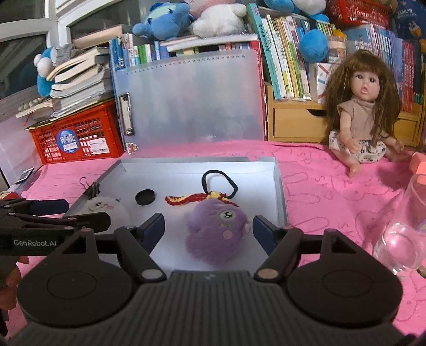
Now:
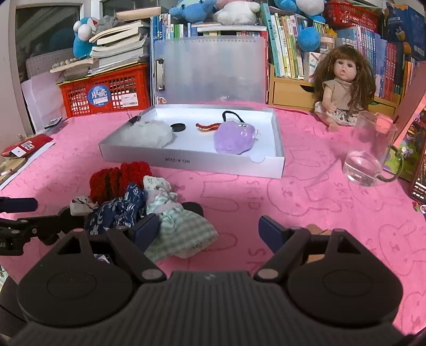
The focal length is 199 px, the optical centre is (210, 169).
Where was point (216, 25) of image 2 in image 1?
[191, 40]
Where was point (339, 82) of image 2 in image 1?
[358, 103]
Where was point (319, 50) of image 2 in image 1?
[327, 60]
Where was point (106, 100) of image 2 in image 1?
[75, 146]
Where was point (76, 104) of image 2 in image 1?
[48, 150]
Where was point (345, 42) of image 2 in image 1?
[358, 46]
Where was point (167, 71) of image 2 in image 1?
[135, 109]
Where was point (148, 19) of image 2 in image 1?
[107, 43]
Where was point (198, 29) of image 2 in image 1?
[169, 48]
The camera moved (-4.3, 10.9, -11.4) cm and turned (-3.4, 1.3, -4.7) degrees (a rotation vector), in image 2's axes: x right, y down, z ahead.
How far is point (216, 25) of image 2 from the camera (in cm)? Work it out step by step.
Match in image 1: (191, 40)
Lens distortion: too large to triangulate
Estimated depth ≈ 47.5 cm
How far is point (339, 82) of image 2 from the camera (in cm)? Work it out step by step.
Match in image 1: (358, 103)
Lens distortion: too large to triangulate
Estimated depth ≈ 41.2 cm
